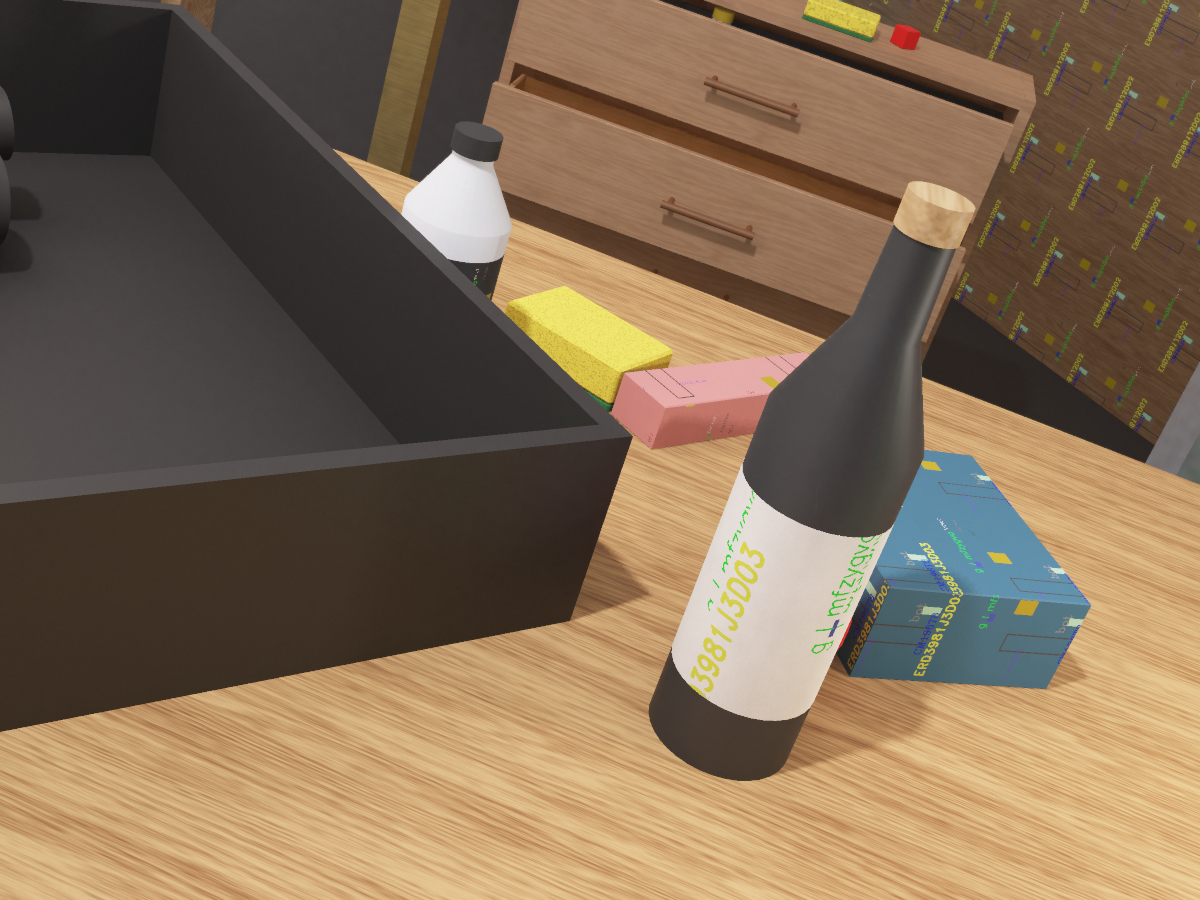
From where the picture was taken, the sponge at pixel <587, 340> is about 107 cm away.
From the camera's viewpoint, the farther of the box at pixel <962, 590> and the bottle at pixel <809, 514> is the box.
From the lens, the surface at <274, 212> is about 105 cm away.
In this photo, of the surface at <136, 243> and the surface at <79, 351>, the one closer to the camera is the surface at <79, 351>.
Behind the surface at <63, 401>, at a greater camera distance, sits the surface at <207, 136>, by 24 cm.
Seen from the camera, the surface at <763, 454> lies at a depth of 70 cm.
